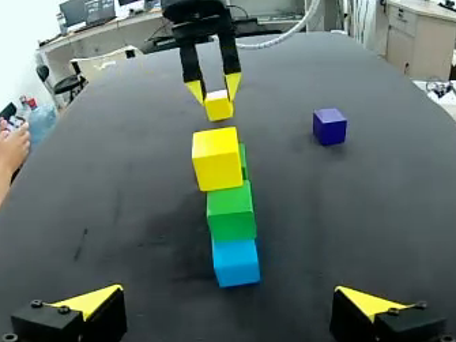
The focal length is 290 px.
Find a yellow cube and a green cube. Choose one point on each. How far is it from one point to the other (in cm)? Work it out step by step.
Yellow cube: pixel (215, 146), depth ≈ 18.6 cm
Green cube: pixel (230, 217), depth ≈ 18.5 cm
Difference across the image ≈ 4.7 cm
Depth difference = 18.6 − 18.5 = 0.1 cm
Total distance = √(difference across the image² + depth difference²) = √(4.7² + 0.1²) = 4.7 cm
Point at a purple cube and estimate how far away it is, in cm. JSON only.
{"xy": [330, 124], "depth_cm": 29.7}
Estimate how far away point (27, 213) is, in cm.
30.2
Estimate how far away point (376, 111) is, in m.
0.36
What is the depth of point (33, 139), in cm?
163.9
